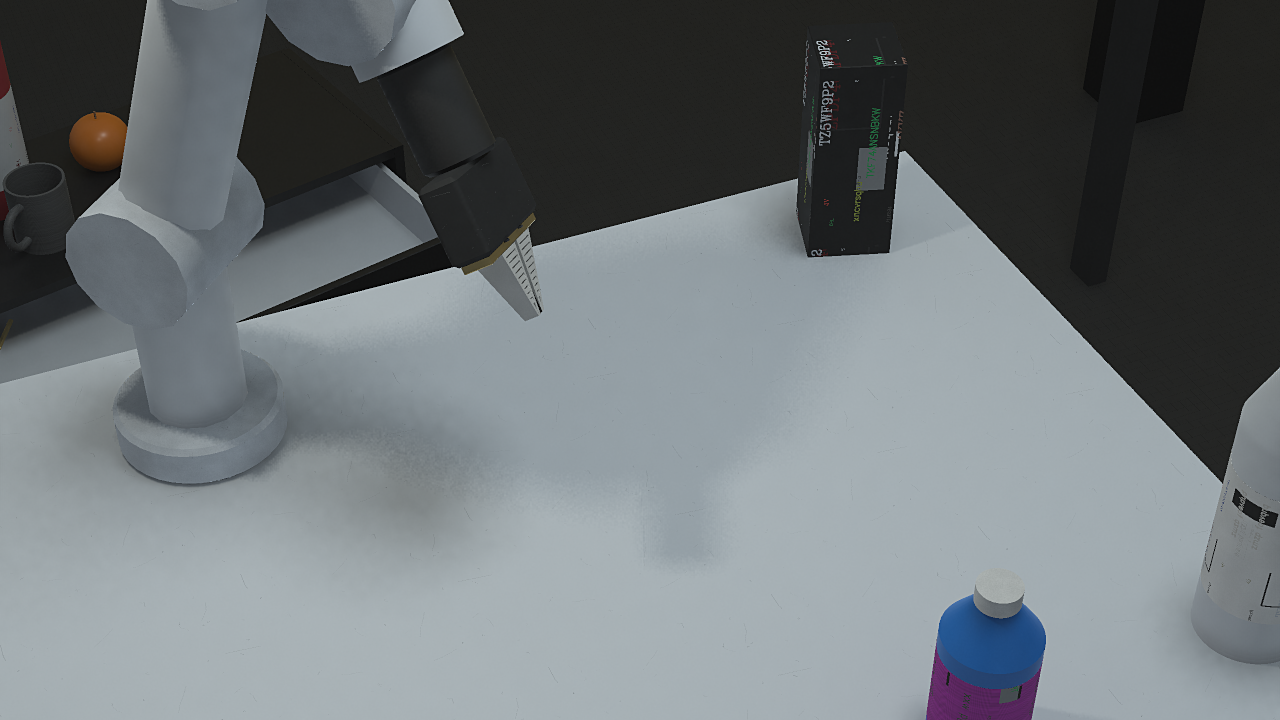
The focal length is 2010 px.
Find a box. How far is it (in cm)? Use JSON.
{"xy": [850, 138], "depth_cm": 164.6}
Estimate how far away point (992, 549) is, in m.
1.454
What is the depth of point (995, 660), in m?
1.234
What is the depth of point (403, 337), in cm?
164.0
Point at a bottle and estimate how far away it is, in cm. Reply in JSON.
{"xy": [987, 654], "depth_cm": 123.5}
